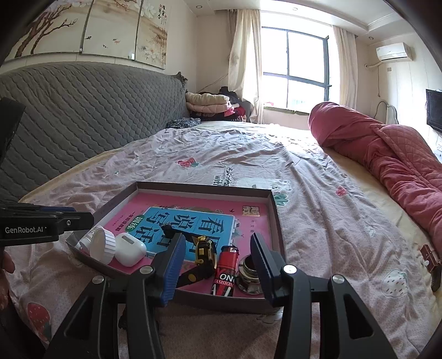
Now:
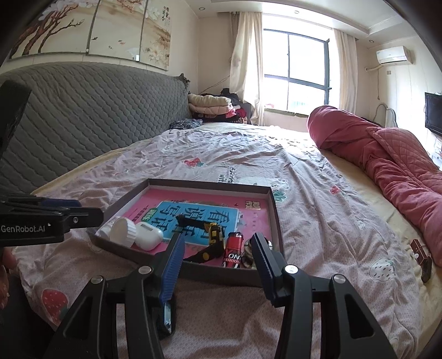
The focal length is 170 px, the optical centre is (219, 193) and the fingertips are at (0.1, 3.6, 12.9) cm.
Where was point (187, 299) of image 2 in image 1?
[172, 326]
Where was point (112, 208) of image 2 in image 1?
[95, 216]
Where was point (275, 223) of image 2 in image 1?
[276, 232]
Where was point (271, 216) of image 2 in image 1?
[272, 224]
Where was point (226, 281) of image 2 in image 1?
[216, 307]
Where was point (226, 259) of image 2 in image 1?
[216, 281]
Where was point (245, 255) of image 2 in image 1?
[240, 276]
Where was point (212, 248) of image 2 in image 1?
[199, 269]
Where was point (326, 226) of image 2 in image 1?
[334, 234]
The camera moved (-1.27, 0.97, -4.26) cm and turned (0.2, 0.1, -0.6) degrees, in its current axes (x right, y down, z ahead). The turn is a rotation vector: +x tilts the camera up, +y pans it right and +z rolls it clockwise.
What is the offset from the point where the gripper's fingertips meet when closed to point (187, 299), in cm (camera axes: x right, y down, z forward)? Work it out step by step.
Same point in image 1: (172, 326)
Lens distortion: too large to triangulate
Depth ≈ 17.1 cm
Right of the camera ≈ -3.8 cm
Down from the camera ≈ 12.7 cm
Offset = (right, down, depth) - fingertips = (-3.8, 12.7, 17.1) - (0.1, 3.6, 12.9) = (-3.9, 9.1, 4.2) cm
Is that point where the fingertips would close? no
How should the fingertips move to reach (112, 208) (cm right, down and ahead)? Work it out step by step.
Same point in image 1: (95, 216)
Lens distortion: too large to triangulate
Depth ≈ 28.7 cm
Right of the camera ≈ -21.0 cm
Down from the camera ≈ 3.0 cm
Offset = (right, down, depth) - fingertips = (-21.0, 3.0, 28.7) - (0.1, 3.6, 12.9) = (-21.1, -0.6, 15.8) cm
Is that point where the fingertips would close? no
